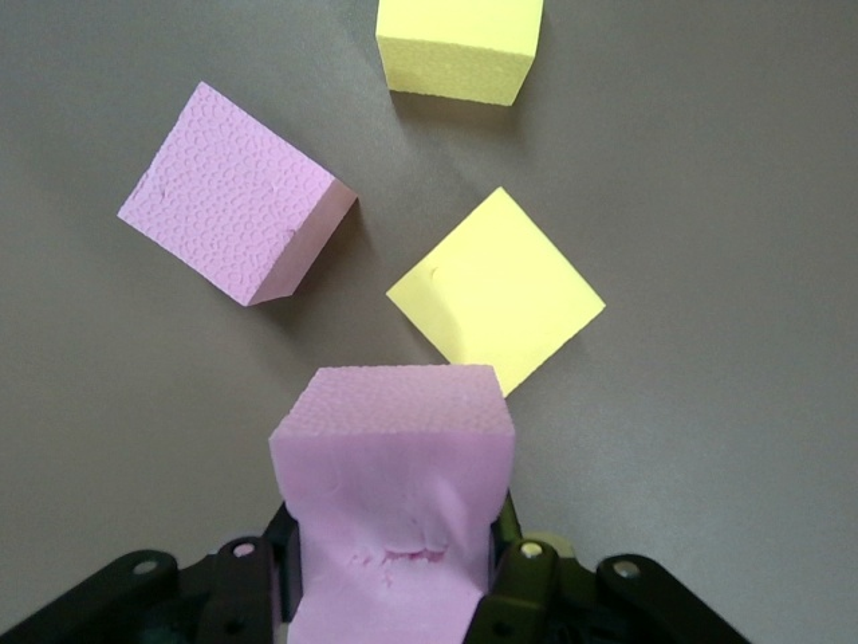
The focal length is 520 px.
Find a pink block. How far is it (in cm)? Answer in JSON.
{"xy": [246, 208], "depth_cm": 19.5}
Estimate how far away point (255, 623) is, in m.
0.085
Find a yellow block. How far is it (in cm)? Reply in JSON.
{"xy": [496, 295], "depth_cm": 20.0}
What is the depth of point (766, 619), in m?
0.283
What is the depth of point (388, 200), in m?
0.255
